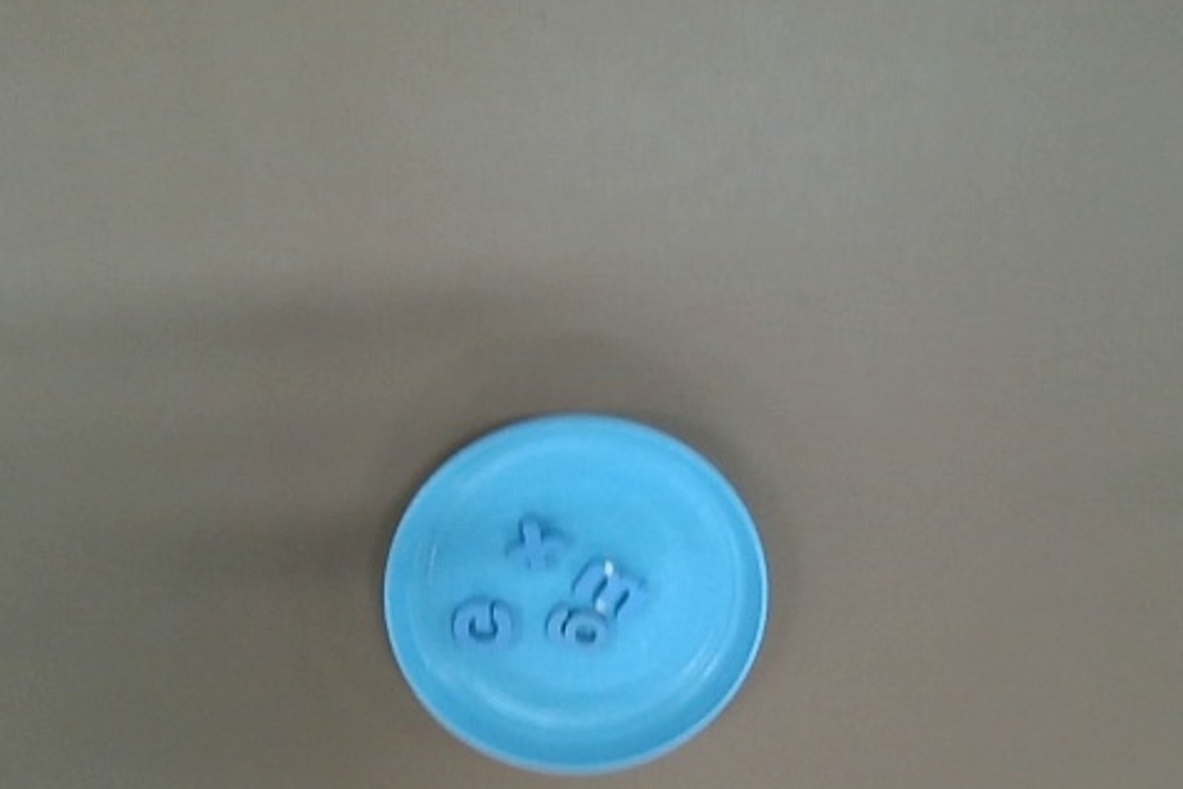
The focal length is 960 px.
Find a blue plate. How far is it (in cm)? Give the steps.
Pixel: (574, 571)
Endpoints: (385, 594), (767, 594)
Apparent span = 767 - 385 = 382 px
True span ~ 19.6 cm
Distance from the camera = focal length * true span / apparent span = 960 * 19.6 / 382 = 49.3 cm
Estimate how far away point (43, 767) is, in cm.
53.3
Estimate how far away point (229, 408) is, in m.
0.48
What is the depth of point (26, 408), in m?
0.47
